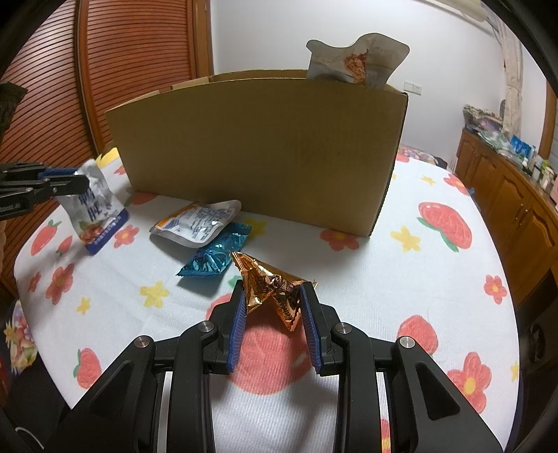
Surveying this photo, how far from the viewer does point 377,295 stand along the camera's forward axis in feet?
0.44

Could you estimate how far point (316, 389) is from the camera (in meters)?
0.09

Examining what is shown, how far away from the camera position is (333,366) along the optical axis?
64 mm

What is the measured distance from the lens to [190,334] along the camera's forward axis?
71 mm

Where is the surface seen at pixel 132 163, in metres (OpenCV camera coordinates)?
(-0.174, -0.084, 0.215)

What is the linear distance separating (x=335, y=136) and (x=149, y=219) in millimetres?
197

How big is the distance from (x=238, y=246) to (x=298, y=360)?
0.309 ft

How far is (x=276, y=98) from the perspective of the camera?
117 millimetres

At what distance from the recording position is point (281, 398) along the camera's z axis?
90 mm

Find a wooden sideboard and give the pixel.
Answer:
[505,181]

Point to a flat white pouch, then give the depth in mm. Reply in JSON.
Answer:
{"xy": [196, 221], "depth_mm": 168}

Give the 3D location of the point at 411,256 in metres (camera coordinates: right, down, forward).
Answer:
(0.119, 0.022, 0.156)

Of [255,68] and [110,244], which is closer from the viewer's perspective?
[110,244]

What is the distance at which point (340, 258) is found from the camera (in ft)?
0.53

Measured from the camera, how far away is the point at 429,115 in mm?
1339

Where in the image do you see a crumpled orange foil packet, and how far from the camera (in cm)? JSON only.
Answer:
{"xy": [268, 285], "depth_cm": 10.9}

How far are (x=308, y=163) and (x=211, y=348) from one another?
0.13 m

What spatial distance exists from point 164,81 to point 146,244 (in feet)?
3.57

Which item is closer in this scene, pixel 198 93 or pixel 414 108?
pixel 198 93

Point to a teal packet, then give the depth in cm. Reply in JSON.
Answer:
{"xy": [214, 258], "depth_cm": 14.7}
